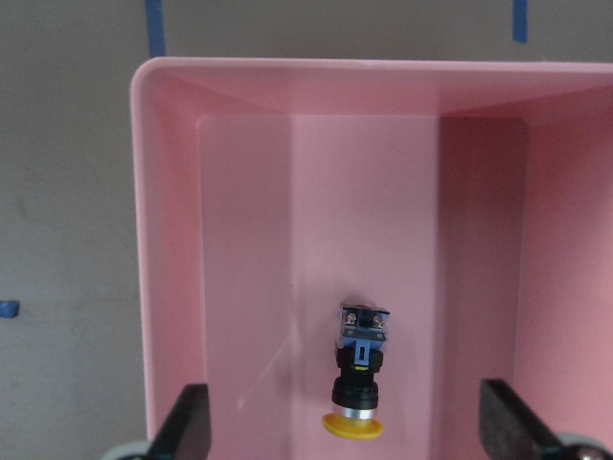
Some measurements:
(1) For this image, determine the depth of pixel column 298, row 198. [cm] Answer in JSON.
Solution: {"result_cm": 28.9}
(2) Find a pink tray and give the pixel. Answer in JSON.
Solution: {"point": [145, 249]}
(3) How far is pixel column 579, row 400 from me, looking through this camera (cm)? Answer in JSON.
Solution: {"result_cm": 25.9}
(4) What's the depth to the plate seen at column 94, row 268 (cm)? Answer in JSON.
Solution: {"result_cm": null}
